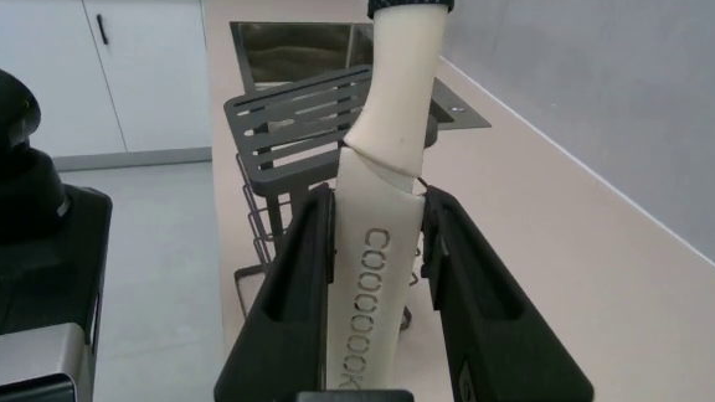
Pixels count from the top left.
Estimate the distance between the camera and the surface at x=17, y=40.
125.6 centimetres
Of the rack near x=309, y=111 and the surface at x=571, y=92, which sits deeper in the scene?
the surface at x=571, y=92
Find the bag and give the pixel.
I don't see the bag anywhere in the frame.
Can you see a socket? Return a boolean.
false
